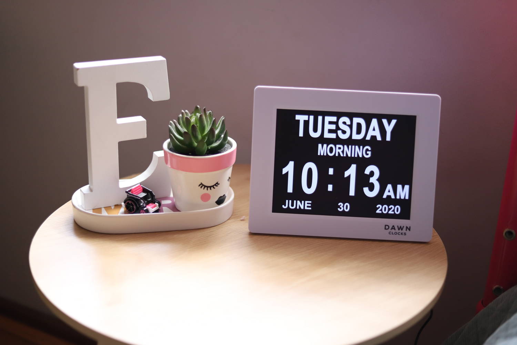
1. Is the white clock frame more distant from the camera than 190 centimetres? Return a boolean.
False
2. What's the straight distance from the white oval tray near <149, 219> over to the white planter pot near <199, 177>?
7.7 centimetres.
3. In this picture, how far from the camera is the digital calendar clock?
87.6 centimetres.
